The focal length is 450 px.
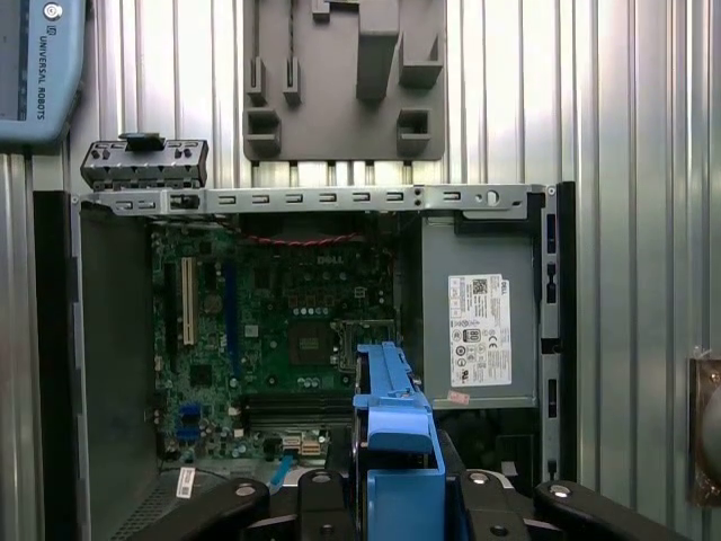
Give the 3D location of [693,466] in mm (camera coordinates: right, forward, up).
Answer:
(354, 469, -202)

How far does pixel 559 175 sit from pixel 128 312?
0.44 m

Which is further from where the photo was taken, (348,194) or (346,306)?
(346,306)

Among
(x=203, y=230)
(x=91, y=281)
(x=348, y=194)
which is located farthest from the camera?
(x=203, y=230)

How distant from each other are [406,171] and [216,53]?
0.23m

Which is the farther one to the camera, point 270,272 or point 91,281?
point 270,272

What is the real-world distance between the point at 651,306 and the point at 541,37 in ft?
1.01

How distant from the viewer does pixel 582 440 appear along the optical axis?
18.57 inches

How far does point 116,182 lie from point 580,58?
46.6cm

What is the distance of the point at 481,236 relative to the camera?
12.13 inches

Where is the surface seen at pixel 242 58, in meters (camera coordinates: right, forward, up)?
(-0.123, 0.463, 0.228)

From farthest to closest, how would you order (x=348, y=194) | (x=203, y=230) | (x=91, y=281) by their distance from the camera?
(x=203, y=230) > (x=91, y=281) > (x=348, y=194)

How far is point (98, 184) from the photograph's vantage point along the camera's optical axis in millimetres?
337

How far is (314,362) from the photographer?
0.45 metres

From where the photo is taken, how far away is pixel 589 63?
0.47 meters

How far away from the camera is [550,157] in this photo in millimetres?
467

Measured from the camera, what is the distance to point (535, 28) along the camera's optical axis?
46.6cm

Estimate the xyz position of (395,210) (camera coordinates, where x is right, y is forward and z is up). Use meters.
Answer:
(0.023, 0.294, 0.043)

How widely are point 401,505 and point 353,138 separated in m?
0.40

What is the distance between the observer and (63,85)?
16.76 inches

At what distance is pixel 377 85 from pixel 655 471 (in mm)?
495

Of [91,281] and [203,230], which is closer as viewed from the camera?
[91,281]

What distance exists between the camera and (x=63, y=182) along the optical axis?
0.46m
